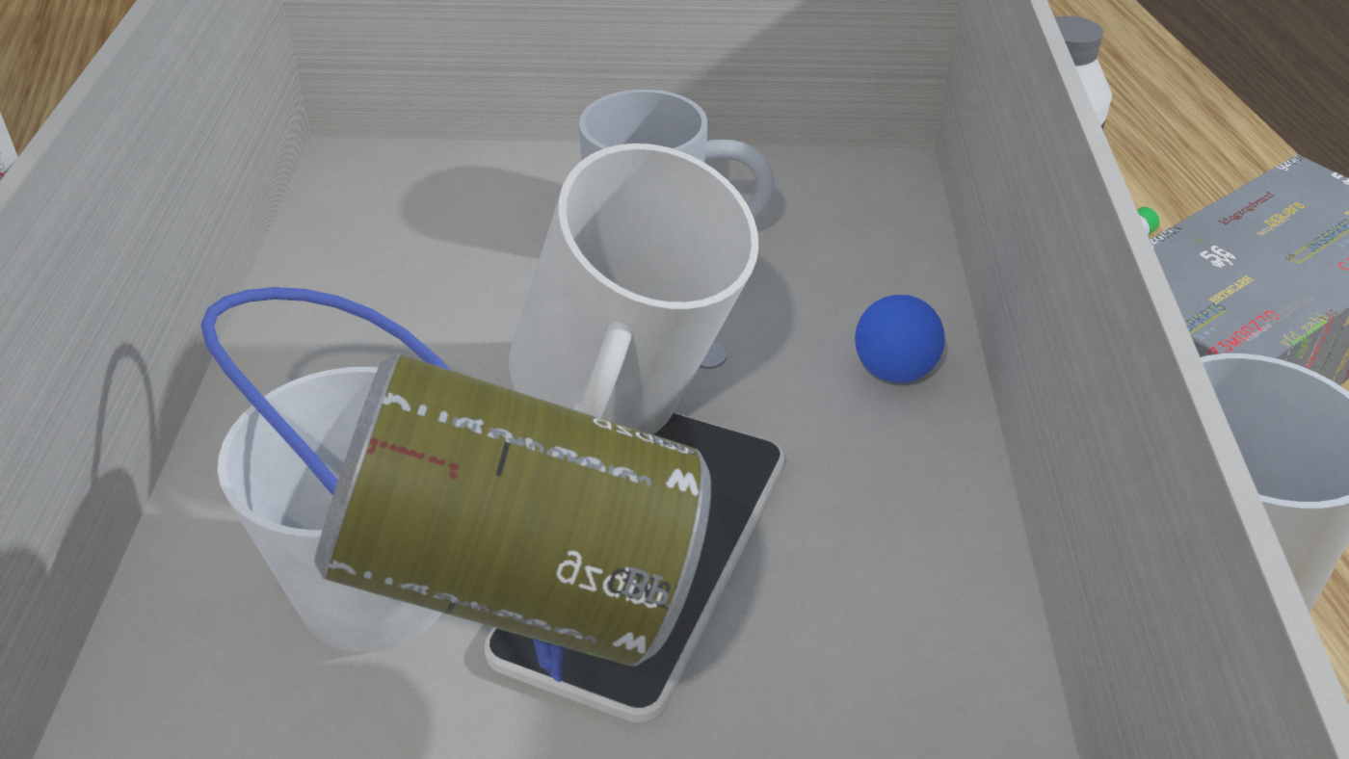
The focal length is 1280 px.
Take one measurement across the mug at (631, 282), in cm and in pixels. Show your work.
Real size: about 7.8 cm
Opposite edges: (541, 253), (728, 313)
Size in the image = sqrt((728 - 541)^2 + (313 - 253)^2) = 196 px
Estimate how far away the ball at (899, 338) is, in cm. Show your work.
Real size: about 4.2 cm
Opposite edges: (855, 338), (944, 338)
Size in the image = 944 - 855 = 89 px
Depth = focal length * real size / size in the image = 1280 * 4.2 / 89 = 60.4 cm
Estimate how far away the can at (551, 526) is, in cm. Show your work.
Real size: about 10.9 cm
Opposite edges: (344, 460), (693, 572)
Size in the image = sqrt((693 - 344)^2 + (572 - 460)^2) = 367 px
Depth = focal length * real size / size in the image = 1280 * 10.9 / 367 = 38.0 cm
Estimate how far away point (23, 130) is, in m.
0.800
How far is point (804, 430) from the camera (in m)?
0.600
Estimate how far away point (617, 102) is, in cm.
68.3
